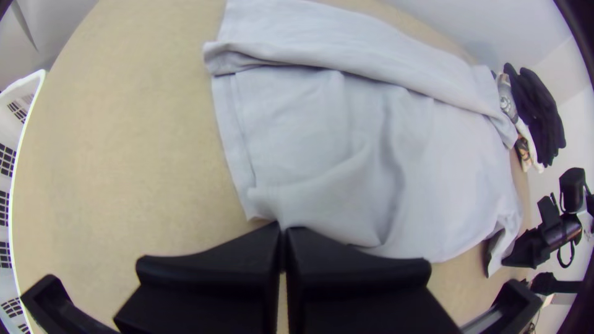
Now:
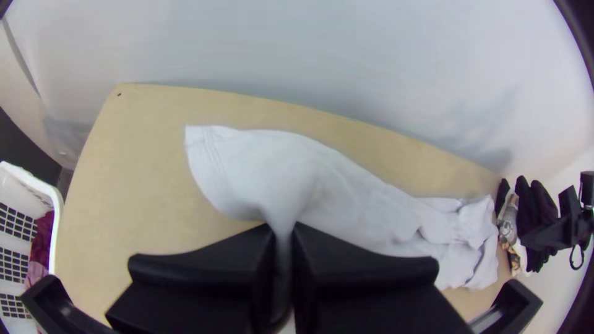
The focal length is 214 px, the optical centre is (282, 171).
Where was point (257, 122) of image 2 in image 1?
out of view
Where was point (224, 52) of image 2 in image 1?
out of view
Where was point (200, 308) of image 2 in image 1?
on the gripper
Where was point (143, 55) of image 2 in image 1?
out of view
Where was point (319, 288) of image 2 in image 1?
on the gripper
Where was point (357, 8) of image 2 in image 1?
out of view
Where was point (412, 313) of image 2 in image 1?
on the gripper
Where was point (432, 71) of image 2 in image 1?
out of view
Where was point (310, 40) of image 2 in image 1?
out of view
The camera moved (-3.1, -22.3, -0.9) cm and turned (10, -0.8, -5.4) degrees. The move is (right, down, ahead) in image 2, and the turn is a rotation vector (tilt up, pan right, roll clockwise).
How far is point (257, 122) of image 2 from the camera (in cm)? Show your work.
Same point in image 1: out of view, so can't triangulate
Depth by eye ≈ 31.4 cm
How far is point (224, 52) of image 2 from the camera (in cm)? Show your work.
Same point in image 1: out of view, so can't triangulate
Depth by eye ≈ 27.3 cm
